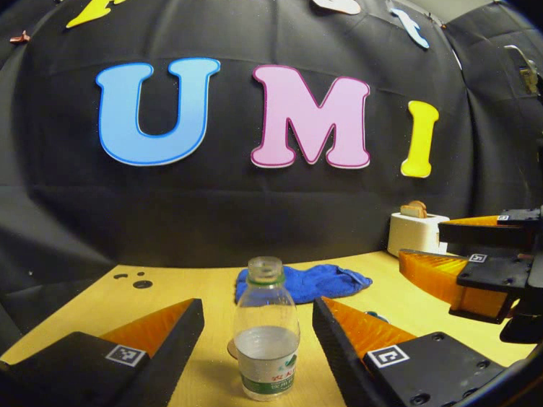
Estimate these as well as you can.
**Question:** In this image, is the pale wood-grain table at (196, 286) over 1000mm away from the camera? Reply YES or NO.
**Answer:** NO.

